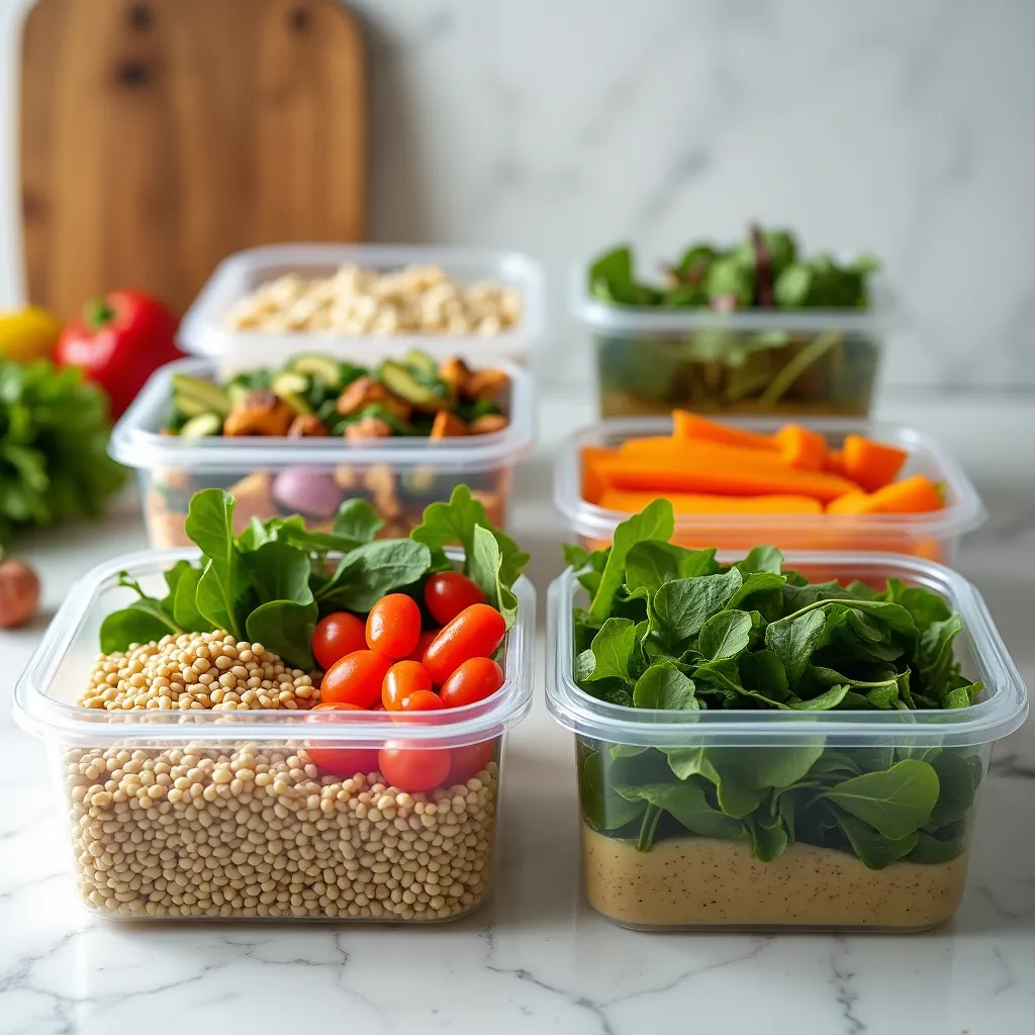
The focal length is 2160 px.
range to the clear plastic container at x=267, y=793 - 0.66 m
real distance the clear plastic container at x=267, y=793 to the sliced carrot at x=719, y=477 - 0.29 m
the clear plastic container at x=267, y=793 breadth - 0.15 m
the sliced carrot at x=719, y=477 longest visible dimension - 0.11 m
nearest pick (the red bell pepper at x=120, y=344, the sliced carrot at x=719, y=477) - The sliced carrot
